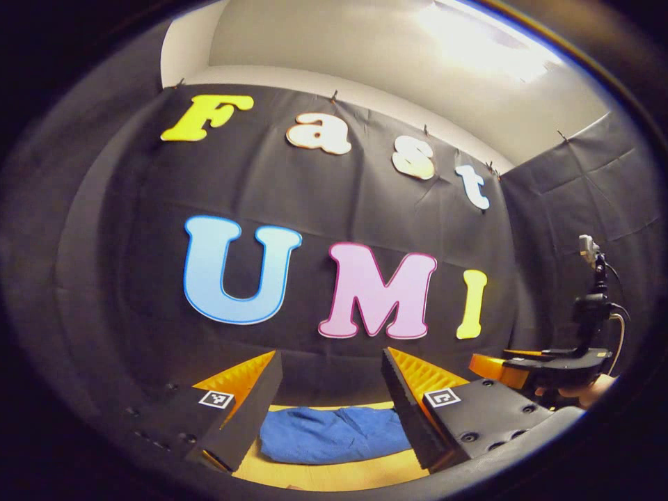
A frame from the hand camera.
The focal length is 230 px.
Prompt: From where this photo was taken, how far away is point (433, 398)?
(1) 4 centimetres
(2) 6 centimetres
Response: 2

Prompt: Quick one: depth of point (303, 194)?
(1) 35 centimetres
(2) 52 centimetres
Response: 2

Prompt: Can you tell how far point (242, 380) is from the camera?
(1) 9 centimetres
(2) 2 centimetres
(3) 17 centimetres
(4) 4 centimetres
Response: 1

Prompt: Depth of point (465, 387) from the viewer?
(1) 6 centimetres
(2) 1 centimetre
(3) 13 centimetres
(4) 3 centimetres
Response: 1

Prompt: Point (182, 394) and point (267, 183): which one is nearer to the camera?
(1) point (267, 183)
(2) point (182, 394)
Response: 2

